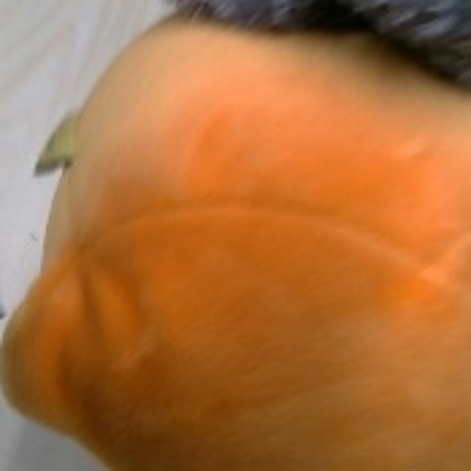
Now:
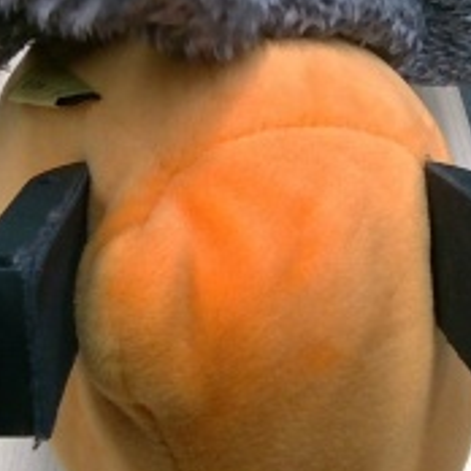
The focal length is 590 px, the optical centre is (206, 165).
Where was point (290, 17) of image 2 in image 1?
moved
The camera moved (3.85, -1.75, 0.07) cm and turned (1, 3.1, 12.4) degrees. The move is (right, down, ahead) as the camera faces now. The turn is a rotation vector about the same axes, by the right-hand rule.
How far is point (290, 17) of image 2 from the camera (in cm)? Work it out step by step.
In image 1: it moved, so can't triangulate
Depth ≈ 10.4 cm
